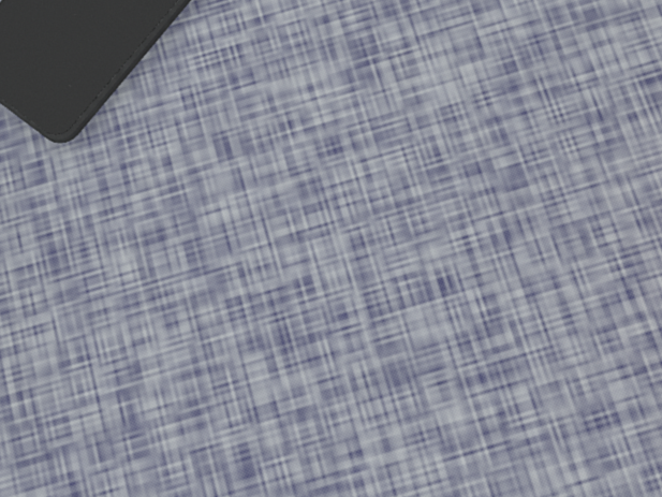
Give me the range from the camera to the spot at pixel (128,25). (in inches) 17.4 inches
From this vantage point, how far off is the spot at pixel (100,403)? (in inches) 16.1 inches
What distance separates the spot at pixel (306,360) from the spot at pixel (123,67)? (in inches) 6.4 inches
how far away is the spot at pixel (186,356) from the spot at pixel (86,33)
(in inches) 6.4 inches
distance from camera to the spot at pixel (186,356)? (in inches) 16.2 inches
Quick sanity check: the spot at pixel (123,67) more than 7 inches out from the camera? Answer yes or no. yes
